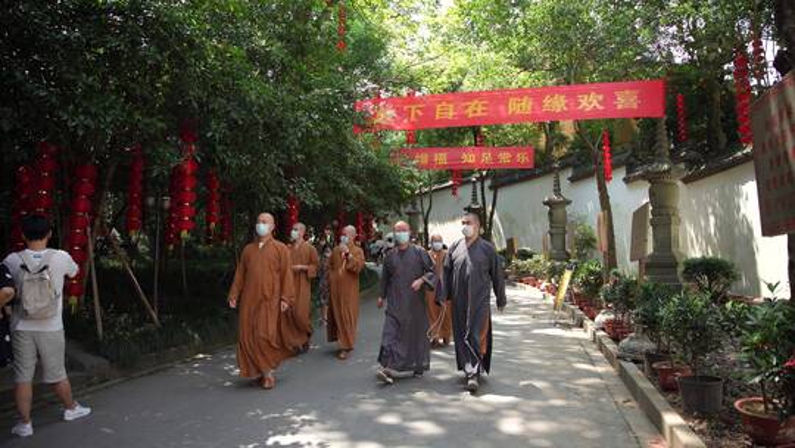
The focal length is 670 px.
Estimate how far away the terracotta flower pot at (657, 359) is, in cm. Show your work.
Edges: (644, 360), (670, 360)
Actual size: about 24.7 cm
Size in the image = 670 - 644 = 26 px
Distance from the camera = focal length * actual size / size in the image = 670 * 24.7 / 26 = 636.5 cm
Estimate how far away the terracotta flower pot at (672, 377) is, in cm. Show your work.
Edges: (653, 373), (691, 373)
Actual size: about 33.0 cm
Size in the image = 691 - 653 = 38 px
Distance from the camera = focal length * actual size / size in the image = 670 * 33.0 / 38 = 581.8 cm
